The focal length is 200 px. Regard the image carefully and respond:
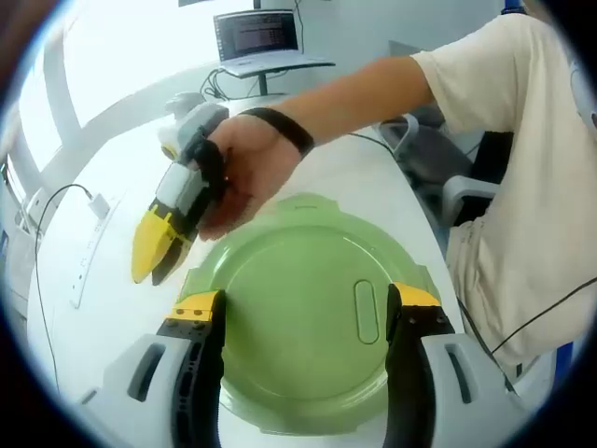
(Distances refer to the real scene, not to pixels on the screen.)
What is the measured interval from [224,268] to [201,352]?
2.59 inches

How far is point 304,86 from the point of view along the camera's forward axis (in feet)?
2.974

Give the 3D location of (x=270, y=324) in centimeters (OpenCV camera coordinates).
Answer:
(-2.1, 6.8, 10.6)

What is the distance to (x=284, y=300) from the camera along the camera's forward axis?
4.46 inches

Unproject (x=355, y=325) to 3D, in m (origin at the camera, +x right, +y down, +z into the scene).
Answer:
(0.031, 0.069, 0.105)

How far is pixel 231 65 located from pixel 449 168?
0.983m

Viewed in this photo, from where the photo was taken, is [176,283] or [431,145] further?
[431,145]

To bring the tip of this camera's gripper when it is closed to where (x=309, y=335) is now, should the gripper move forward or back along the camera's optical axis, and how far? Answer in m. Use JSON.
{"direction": "back", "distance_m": 0.021}

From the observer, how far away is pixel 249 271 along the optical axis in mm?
121

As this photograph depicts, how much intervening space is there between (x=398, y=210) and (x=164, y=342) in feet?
0.921

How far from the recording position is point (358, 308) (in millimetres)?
110

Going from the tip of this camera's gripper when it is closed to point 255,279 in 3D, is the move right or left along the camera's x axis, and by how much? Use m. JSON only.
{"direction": "left", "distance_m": 0.030}

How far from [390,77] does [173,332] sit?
1.010 ft

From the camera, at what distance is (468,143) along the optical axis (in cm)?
82.2

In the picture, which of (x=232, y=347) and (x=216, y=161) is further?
(x=216, y=161)

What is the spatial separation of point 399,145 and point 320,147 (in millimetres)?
536

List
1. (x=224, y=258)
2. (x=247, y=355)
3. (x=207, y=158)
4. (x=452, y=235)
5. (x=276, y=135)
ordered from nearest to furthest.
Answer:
(x=247, y=355), (x=224, y=258), (x=207, y=158), (x=276, y=135), (x=452, y=235)

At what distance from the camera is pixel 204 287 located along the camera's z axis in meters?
0.111

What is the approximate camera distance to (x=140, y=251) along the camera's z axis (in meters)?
0.105

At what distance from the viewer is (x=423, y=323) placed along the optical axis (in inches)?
2.80

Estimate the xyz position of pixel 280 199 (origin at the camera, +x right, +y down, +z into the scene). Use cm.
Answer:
(-3.5, -2.0, 26.8)

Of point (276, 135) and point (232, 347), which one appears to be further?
point (276, 135)

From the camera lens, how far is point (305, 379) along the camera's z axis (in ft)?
0.290

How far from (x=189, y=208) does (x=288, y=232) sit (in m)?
0.084

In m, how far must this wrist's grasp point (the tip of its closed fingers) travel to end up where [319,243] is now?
0.034

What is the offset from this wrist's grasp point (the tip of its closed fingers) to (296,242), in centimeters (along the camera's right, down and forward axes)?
(-0.4, -3.2, 0.5)

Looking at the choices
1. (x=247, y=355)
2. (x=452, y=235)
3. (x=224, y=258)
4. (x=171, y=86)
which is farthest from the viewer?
(x=171, y=86)
